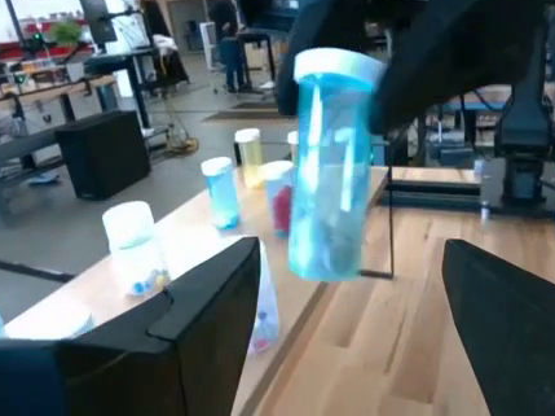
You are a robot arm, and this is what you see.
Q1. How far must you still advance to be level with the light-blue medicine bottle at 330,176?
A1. roughly 20 mm

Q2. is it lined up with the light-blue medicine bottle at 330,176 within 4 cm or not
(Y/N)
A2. Y

